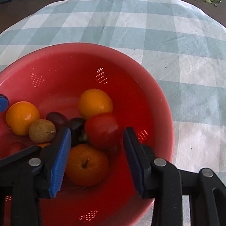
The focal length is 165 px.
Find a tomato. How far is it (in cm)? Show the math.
Position in the image: (103, 131)
Opposite edges: (96, 115), (109, 148)
Apparent span = √((109 - 96)² + (148 - 115)²) = 35 px
True span ≈ 3.1 cm
Depth = focal length × true span / apparent span = 165 × 3.1 / 35 = 14.6 cm
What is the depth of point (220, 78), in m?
0.180
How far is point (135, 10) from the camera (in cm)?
29.7
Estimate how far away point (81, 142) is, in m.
0.150
